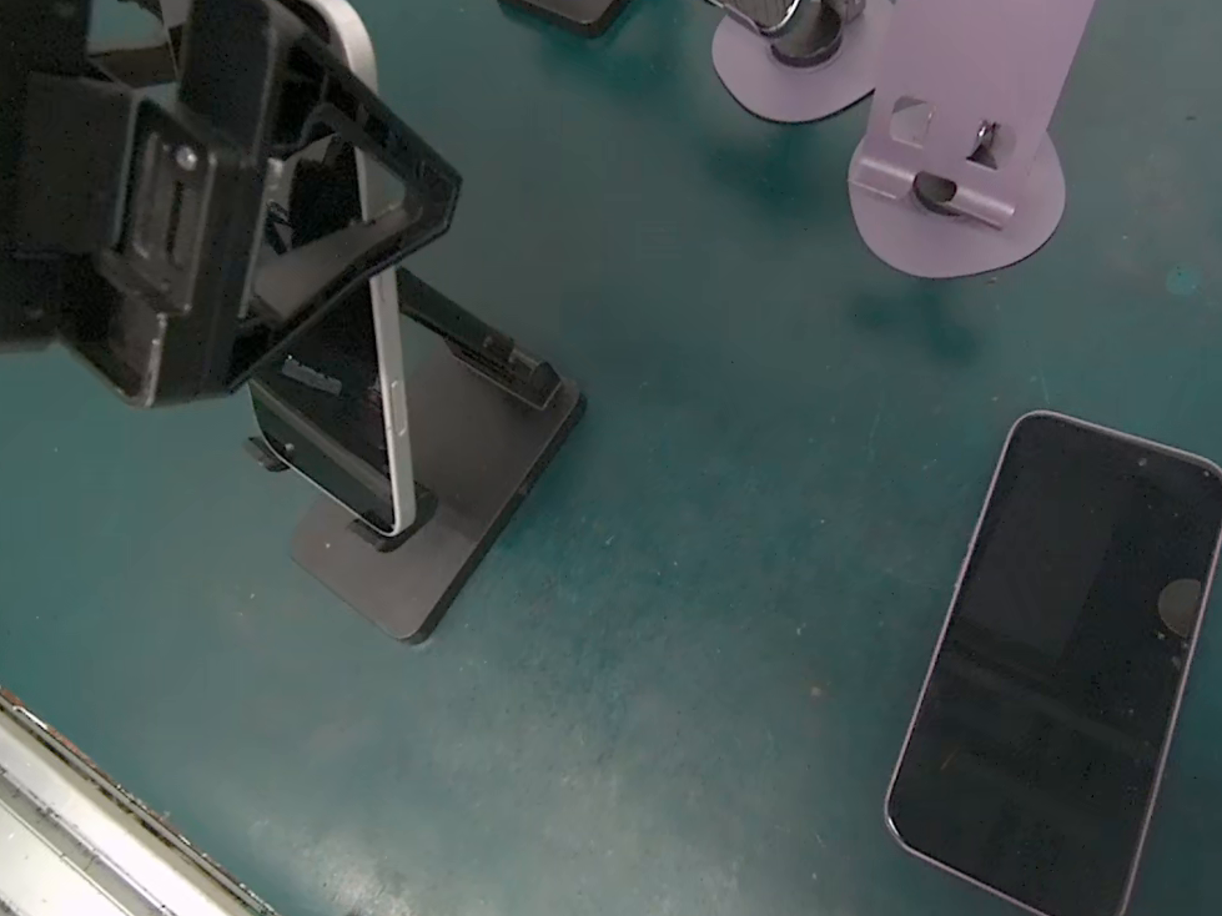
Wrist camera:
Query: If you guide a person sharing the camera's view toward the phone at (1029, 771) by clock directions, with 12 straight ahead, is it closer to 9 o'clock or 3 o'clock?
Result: 3 o'clock
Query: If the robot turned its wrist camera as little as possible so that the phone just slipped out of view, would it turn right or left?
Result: Left
